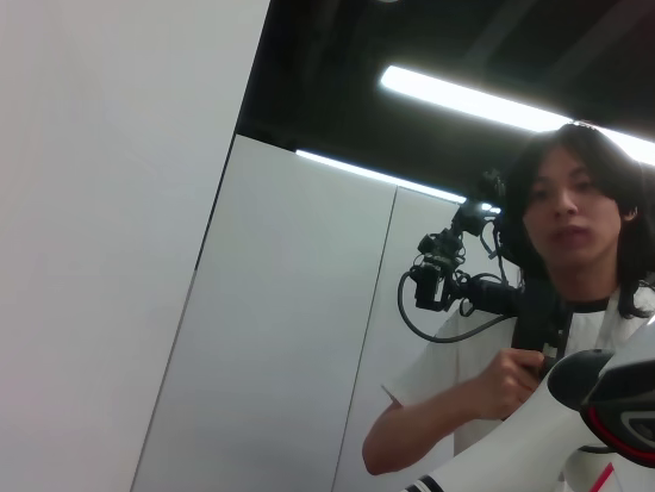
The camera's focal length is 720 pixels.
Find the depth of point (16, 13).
The depth is 2.8 ft.
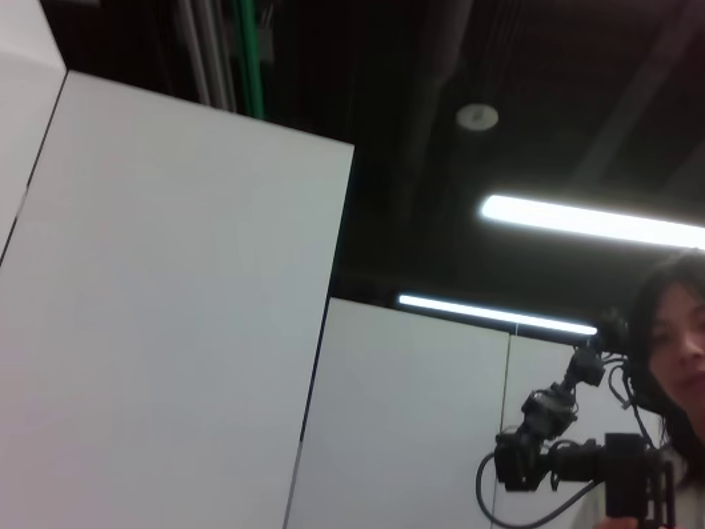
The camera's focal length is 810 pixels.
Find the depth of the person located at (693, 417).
The depth is 3.3 ft.
